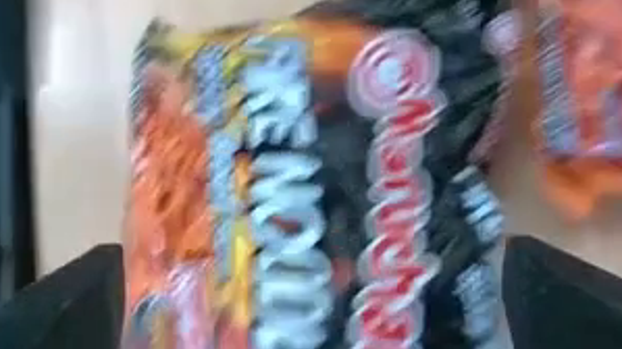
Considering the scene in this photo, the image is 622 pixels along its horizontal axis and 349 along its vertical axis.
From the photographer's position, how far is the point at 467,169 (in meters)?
0.161

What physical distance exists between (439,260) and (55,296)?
95mm

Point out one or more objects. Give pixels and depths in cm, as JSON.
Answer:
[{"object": "packet", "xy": [321, 231], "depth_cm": 16.4}]

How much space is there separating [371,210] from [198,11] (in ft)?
0.423

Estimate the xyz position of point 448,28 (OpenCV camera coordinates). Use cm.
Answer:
(3.3, -3.6, 16.8)

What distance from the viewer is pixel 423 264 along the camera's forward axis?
155 millimetres

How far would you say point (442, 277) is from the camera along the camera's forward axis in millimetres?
153

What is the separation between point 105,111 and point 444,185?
6.03 inches

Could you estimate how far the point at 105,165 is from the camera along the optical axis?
0.825 feet

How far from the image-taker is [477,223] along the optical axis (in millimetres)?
157

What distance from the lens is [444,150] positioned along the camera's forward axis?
16.1 centimetres

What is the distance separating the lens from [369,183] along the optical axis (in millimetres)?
163

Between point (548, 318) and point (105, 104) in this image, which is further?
point (105, 104)

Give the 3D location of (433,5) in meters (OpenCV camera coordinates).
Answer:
(0.030, -0.042, 0.171)

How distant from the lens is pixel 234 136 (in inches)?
7.01

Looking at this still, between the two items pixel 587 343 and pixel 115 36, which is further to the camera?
pixel 115 36

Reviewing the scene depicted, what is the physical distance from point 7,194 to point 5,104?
0.045 meters

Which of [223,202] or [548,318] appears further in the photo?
[223,202]
